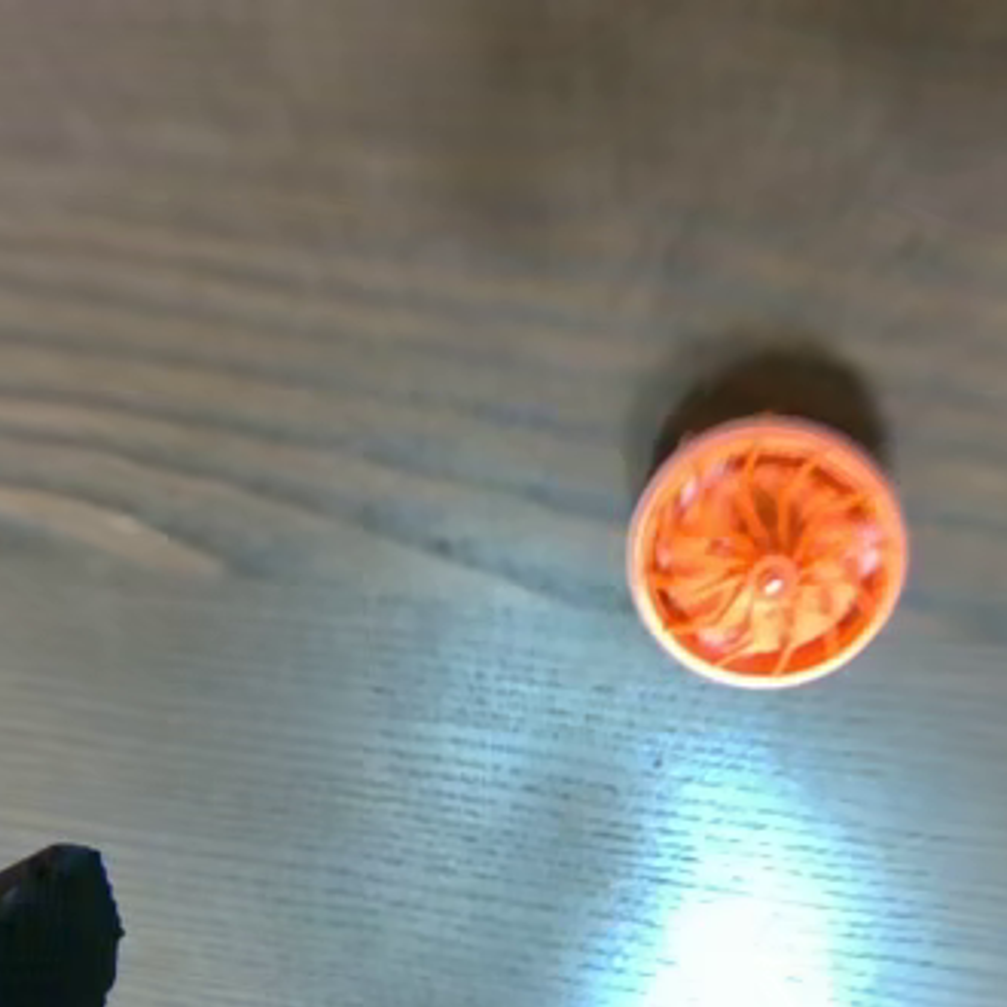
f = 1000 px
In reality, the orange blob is 2.0 in wide.
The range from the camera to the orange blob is 7.3 in.
